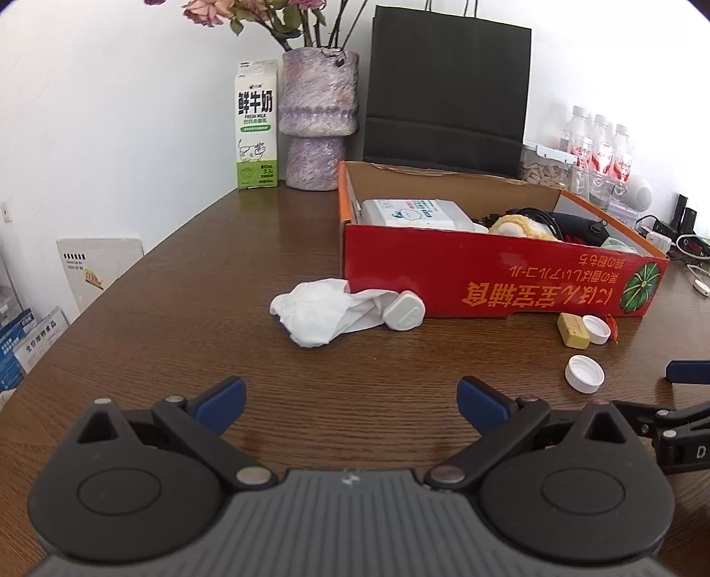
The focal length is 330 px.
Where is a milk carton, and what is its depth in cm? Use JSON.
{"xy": [255, 83], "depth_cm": 45.3}
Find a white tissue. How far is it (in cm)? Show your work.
Position in the image: (316, 311)
Edges: (283, 324), (380, 289)
Apparent size = √((380 - 283)² + (324 - 289)²) = 103 px
True size ≈ 6.8 cm
Distance = focal length × true size / apparent size = 330 × 6.8 / 103 = 21.8 cm
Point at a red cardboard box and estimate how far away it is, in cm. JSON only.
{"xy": [462, 273], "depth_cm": 22.0}
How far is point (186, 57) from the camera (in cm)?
49.7
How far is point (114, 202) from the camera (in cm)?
68.9
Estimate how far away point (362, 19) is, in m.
0.449
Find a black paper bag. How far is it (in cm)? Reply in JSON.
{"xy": [447, 95], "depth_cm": 43.2}
